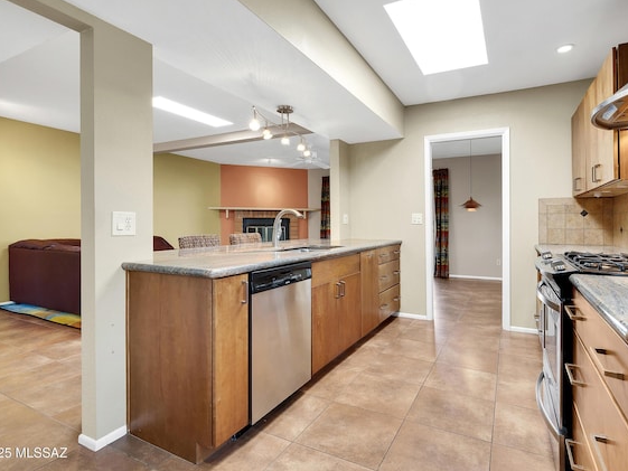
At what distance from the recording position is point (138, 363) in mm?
1782

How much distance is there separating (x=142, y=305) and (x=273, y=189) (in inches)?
241

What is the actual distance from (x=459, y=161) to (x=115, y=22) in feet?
20.7

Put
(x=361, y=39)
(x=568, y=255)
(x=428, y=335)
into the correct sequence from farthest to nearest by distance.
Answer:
(x=428, y=335), (x=361, y=39), (x=568, y=255)

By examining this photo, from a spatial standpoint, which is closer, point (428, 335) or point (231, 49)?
point (231, 49)

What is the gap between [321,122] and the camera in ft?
11.1

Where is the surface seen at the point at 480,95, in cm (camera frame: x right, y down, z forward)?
(170, -143, 349)

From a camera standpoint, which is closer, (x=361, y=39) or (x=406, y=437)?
(x=406, y=437)

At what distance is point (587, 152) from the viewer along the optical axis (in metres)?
2.48

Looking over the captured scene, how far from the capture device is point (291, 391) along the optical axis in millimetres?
2066

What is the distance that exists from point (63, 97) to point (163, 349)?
3.57 meters

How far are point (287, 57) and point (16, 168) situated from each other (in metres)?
4.60

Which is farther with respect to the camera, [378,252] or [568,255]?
[378,252]

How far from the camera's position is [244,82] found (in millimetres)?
2454

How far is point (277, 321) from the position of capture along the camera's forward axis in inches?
75.9

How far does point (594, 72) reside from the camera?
292 cm

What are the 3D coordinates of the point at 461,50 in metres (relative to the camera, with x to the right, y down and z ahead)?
(1.13, -1.41, 2.62)

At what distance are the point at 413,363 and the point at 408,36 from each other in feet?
7.81

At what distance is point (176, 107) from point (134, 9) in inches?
103

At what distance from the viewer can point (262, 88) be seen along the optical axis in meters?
2.57

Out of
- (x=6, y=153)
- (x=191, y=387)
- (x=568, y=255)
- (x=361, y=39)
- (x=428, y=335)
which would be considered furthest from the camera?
(x=6, y=153)

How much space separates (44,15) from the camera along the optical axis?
1607mm

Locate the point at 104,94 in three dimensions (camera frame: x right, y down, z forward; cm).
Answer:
(-97, -66, 167)
